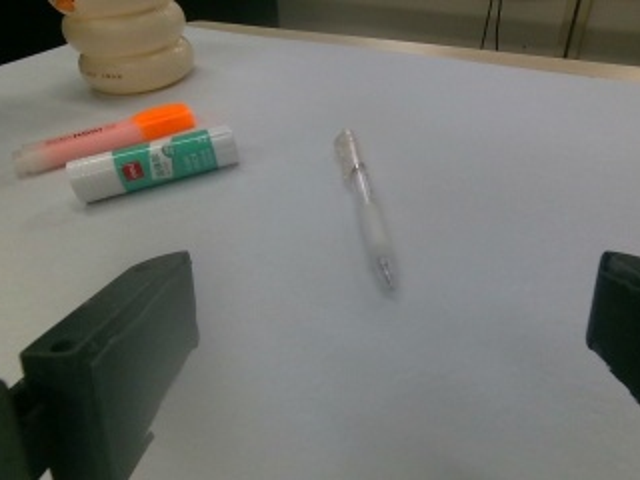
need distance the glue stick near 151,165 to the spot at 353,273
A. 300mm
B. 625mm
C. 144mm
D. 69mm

C. 144mm

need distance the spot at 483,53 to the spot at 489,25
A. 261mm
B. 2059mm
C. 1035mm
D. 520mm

C. 1035mm

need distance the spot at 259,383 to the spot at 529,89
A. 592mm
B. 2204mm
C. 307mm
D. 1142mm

C. 307mm

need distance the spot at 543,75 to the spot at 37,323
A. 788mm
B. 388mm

B. 388mm

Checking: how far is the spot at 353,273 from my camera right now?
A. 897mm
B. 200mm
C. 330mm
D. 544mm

B. 200mm

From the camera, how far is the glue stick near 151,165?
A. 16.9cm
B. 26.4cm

B. 26.4cm

